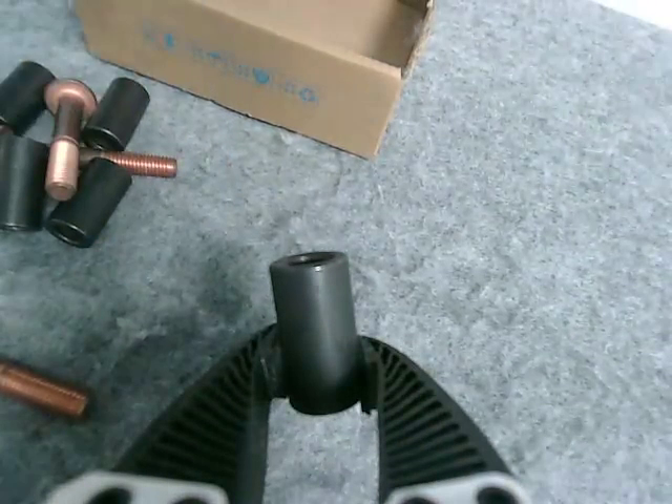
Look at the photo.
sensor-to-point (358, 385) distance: 11.3 cm
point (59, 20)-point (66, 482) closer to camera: point (66, 482)
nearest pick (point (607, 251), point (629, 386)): point (629, 386)
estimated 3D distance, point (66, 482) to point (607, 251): 24.6 cm
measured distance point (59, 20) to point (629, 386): 32.7 cm
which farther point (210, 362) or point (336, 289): point (210, 362)
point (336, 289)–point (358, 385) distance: 2.5 cm
